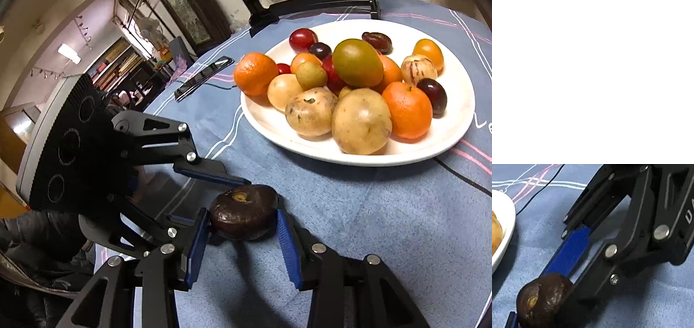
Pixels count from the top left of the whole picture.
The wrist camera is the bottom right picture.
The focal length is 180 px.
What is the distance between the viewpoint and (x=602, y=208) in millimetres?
148

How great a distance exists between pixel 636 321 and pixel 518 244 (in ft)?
0.46

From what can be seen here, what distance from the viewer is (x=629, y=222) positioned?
88 millimetres

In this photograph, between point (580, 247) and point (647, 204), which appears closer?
point (647, 204)

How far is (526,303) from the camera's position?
0.339 ft

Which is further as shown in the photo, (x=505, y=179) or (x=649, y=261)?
(x=505, y=179)

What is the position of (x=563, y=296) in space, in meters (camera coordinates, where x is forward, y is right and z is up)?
(0.097, -0.016, -0.028)

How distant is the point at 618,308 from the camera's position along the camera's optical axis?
0.13 metres

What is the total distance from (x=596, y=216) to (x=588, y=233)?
1.6 centimetres

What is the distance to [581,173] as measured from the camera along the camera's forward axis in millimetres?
313

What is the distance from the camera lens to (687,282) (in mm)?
153

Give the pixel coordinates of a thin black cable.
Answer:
[540, 190]

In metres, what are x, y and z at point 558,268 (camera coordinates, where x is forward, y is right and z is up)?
(0.135, -0.026, -0.017)

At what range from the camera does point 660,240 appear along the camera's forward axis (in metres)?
0.07

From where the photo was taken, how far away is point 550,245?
0.593 feet

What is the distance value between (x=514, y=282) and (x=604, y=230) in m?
0.11

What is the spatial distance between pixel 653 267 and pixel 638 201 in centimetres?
9.1

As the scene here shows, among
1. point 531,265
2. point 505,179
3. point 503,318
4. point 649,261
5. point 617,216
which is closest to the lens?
point 649,261
